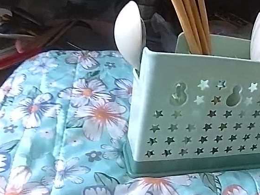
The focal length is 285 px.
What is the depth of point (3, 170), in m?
0.274
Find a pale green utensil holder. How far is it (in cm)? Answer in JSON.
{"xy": [216, 115], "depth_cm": 27.3}
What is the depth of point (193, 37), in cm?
27.1
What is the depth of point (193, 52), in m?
0.281
